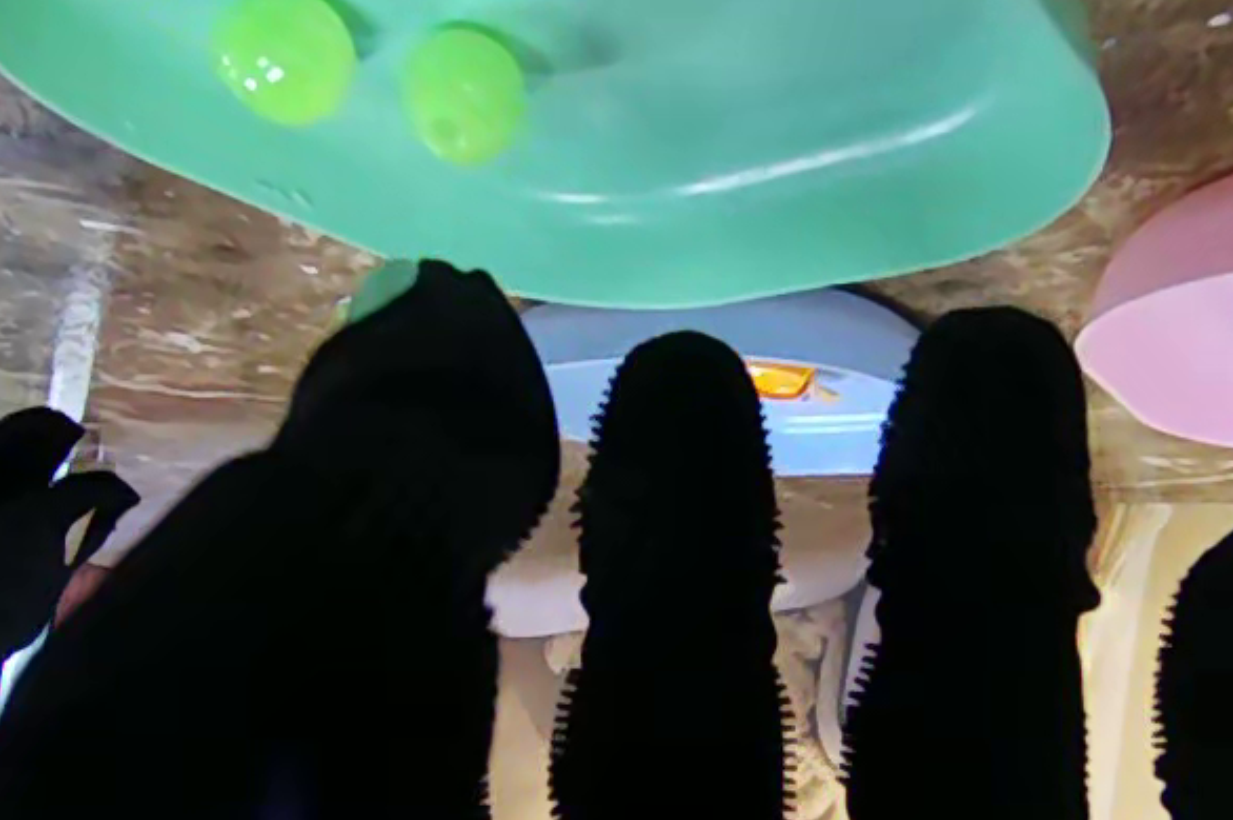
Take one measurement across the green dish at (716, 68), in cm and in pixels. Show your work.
Real size: about 14.3 cm
Edge pixels: (7, 76), (1097, 76)
Size in pixels = 1097 - 7 = 1090 px
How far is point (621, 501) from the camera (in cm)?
11.3
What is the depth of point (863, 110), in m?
0.171
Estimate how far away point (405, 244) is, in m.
0.206
